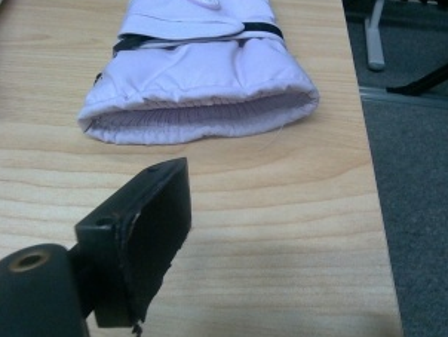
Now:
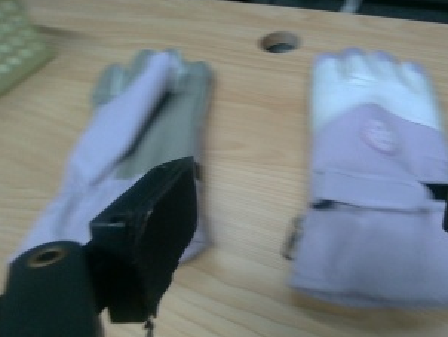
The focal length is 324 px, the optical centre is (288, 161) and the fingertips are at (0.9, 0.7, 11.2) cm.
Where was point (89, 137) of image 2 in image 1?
out of view
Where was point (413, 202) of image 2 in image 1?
[228, 32]
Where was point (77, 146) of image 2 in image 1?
out of view
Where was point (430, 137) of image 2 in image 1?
[256, 1]
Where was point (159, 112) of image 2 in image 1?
out of view
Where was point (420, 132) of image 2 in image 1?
out of view
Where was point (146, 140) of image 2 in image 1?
out of view
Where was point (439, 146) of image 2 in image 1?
[265, 7]
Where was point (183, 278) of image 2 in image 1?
out of view
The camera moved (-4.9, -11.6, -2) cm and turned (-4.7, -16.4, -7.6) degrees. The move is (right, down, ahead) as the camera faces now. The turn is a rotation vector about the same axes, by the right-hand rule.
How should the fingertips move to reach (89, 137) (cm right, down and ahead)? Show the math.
Same point in image 1: out of view, so can't triangulate
Estimated depth ≈ 25.4 cm
Right of the camera ≈ -15.8 cm
Down from the camera ≈ -1.9 cm
From the fingertips = (right, down, depth) - fingertips = (-15.8, -1.9, 25.4) - (0.9, 0.7, 11.2) = (-16.7, -2.6, 14.2) cm
Between the fingers? no
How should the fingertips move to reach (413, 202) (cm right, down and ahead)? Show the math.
Same point in image 1: (228, 32)
Lens distortion: small
Corrected for the turn = (228, 32) rotated by (4.7, 16.4, 7.6) degrees = (341, 0)
Parallax in y = 0 - 202 = -202 px
Pixels from centre = 0 - 161 = -161 px
Depth = (focal length · move down - pixels from centre · move ahead) / parallax = (324 · (-11.6) - (-161) · (-2)) / (-202) = (-3758.4 - 322) / (-202) = -4080.4 / (-202) = 20.2 cm
Right of the camera = (x - centre x) · depth / focal length = (413 - 288) · 20.2 / 324 = 7.8 cm
Down from the camera = (y - centre y) · depth / focal length = (202 - 161) · 20.2 / 324 = 2.6 cm
From the fingertips = (right, down, depth) - fingertips = (7.8, 2.6, 20.2) - (0.9, 0.7, 11.2) = (6.9, 1.9, 9.0) cm
Between the fingers? no
